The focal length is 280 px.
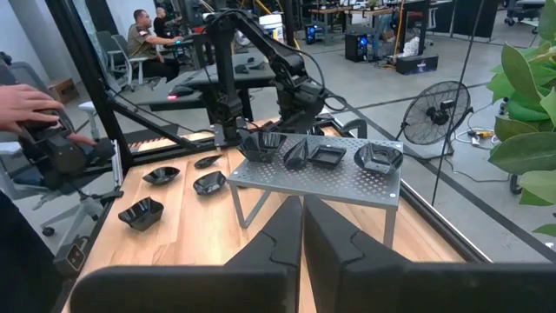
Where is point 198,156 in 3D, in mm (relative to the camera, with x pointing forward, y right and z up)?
(950, -258, 5)

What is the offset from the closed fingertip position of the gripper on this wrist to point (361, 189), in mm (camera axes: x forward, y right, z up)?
(375, 137, -34)

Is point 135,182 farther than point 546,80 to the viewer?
Yes

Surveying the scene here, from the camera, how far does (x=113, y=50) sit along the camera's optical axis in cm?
509.9

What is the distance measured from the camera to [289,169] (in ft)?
1.84

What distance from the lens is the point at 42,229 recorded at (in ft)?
6.63

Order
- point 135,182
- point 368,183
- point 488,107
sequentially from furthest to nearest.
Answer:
point 488,107 > point 135,182 > point 368,183

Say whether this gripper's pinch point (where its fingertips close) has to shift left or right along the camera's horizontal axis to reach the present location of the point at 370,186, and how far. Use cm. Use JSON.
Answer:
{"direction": "right", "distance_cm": 15.3}

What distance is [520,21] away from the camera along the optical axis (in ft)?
16.96

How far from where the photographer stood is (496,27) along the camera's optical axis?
212.77 inches

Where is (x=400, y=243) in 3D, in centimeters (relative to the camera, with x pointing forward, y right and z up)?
(54.2, 24.1, -16.4)

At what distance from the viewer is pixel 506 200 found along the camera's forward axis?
5.862 ft

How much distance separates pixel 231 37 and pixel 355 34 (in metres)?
4.71

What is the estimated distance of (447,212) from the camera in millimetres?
1761

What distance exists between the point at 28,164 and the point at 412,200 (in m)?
2.06

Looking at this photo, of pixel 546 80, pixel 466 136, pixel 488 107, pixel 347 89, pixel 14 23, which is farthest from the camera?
pixel 14 23

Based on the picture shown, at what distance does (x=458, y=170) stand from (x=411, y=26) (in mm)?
3239

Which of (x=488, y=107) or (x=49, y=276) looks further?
(x=488, y=107)

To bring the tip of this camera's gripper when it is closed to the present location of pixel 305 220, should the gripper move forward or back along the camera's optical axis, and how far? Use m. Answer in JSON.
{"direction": "back", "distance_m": 0.023}

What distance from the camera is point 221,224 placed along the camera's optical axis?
654mm

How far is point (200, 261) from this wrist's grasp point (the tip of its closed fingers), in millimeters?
521

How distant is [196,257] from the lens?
0.58 m

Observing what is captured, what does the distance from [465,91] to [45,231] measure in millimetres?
3190

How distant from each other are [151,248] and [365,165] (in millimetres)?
481

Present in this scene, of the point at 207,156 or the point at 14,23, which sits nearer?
the point at 207,156

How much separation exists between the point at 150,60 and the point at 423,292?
4.50m

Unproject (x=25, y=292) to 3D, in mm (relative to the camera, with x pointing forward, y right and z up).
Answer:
(536, -476, -256)
